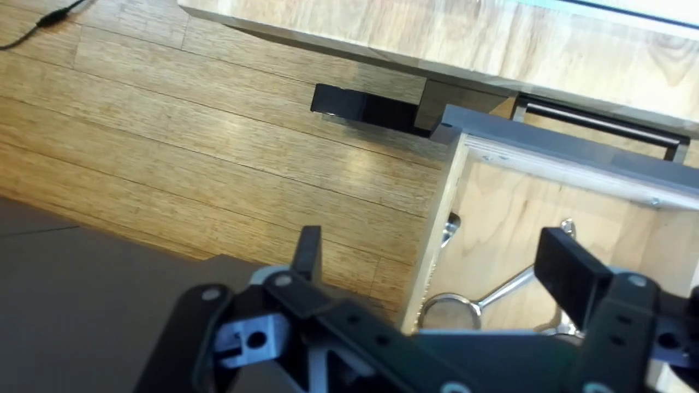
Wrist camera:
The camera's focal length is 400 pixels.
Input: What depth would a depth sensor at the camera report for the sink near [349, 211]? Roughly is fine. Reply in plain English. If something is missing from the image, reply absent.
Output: absent
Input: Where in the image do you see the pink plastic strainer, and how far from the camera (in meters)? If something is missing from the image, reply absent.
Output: absent
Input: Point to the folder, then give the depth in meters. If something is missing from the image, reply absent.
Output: absent
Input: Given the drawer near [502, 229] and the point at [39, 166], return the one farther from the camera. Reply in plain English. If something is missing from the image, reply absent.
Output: The more distant is the point at [39, 166].
